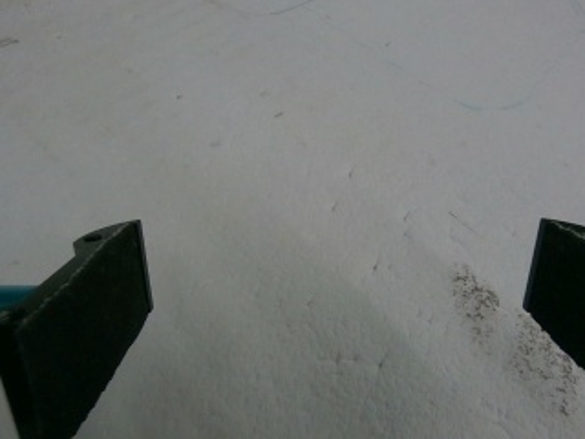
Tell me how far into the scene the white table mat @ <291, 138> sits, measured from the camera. 17.0 centimetres.
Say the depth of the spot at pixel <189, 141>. 16.1 centimetres.
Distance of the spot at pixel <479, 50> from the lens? 22.9 centimetres.
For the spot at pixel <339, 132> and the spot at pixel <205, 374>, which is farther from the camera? The spot at pixel <339, 132>.
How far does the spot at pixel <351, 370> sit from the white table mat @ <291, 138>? 9.7 centimetres.
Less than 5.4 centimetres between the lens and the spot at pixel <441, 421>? No.
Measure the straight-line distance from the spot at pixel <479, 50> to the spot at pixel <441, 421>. 20.5 centimetres.
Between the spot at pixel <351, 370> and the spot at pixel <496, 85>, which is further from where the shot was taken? The spot at pixel <496, 85>.
